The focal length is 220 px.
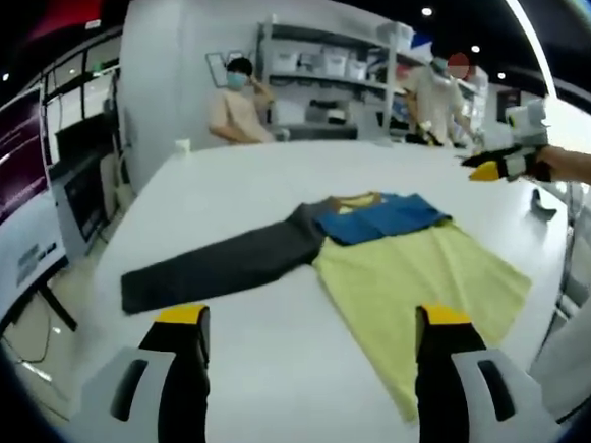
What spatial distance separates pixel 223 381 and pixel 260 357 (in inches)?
2.03

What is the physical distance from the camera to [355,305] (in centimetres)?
25.6

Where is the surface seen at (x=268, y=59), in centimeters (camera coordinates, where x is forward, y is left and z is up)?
(166.7, 30.4, 157.1)

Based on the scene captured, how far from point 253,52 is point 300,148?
2097 millimetres

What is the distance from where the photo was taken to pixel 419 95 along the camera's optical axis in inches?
51.88

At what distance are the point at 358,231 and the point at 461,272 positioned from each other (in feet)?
0.685

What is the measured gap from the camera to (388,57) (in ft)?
6.390

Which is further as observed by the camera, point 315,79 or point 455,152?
point 315,79

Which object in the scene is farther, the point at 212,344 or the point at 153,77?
the point at 153,77

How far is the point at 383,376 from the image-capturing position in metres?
0.169

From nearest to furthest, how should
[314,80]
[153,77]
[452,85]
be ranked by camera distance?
1. [452,85]
2. [153,77]
3. [314,80]

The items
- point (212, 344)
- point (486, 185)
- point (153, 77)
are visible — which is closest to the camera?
point (212, 344)

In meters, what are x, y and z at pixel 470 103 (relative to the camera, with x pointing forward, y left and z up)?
(2.648, -3.321, 2.273)

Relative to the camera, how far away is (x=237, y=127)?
4.734 feet

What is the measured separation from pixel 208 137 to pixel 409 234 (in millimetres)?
2531

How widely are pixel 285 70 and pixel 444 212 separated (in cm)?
205.4

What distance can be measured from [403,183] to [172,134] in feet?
7.761

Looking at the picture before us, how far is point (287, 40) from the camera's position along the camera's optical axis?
6.620 feet

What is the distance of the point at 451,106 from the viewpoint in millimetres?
1275

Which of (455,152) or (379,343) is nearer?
(379,343)

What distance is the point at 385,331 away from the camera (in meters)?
0.217

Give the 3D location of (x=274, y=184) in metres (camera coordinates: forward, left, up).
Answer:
(0.587, 0.059, 0.101)

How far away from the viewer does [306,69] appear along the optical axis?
197.5 centimetres
